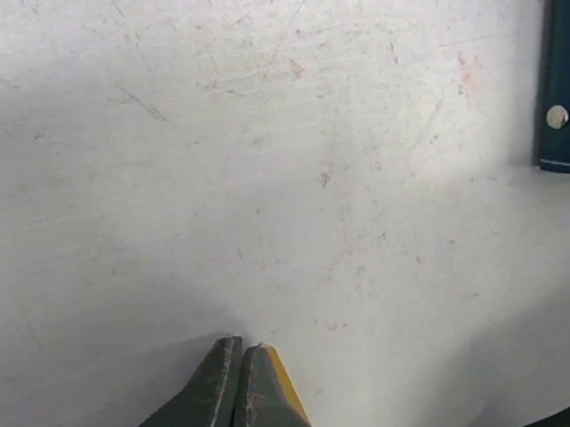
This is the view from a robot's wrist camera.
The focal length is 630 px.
1. Which one is more in the foreground, pixel (497,193) or pixel (196,220)?
Pixel (196,220)
2. Tell me the distance from the viewpoint to the table at (394,136). [cm]
16.6 centimetres
3. What's the range from the camera to pixel (370,276) in cm?
16.9 centimetres
